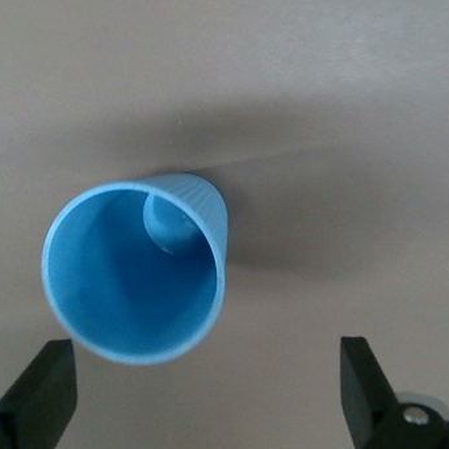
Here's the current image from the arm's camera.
How far away along the pointing direction is the cup from the gripper fingertips in centimetres?

14.6 cm.

Gripper needs to go left or right to reach the cup?

The cup? left.

